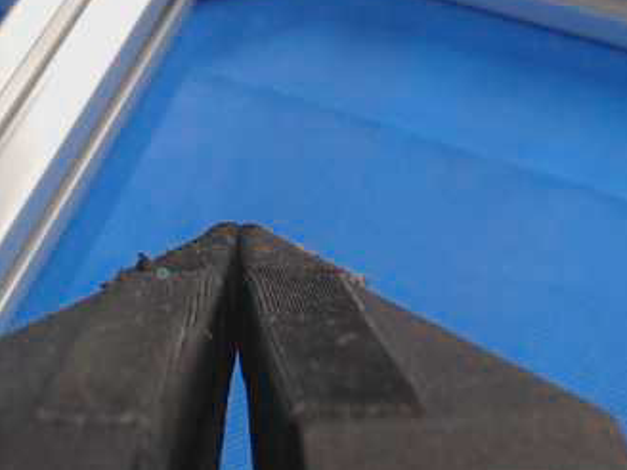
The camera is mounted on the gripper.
checking depth order, the surface at <98, 14> or the surface at <413, 329> nearer the camera? Answer: surface at <413, 329>
Do you think the surface at <113, 48> or the surface at <478, 375> is closer to the camera? Answer: surface at <478, 375>
The surface at <383, 402> is how far from the camera? In centimeters, please. Leave out the unit. Answer: 8.2
How far does the surface at <438, 44> lie from the point of view of this shot? In centimeters, please. Leave out the unit. Answer: 32.2
How far into the scene is the surface at <151, 367>, counting from the camera? In centimeters, please. Leave out the unit. Answer: 9.0
Length of the straight line joining the surface at <98, 14> and the surface at <151, 367>? In centimeters, please. Leave out the unit. Answer: 20.3
